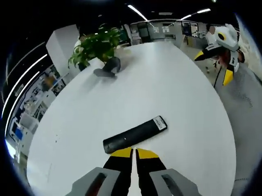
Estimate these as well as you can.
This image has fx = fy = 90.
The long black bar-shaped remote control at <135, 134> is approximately 36 mm in width.
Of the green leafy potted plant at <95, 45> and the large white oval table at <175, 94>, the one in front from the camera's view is the large white oval table.
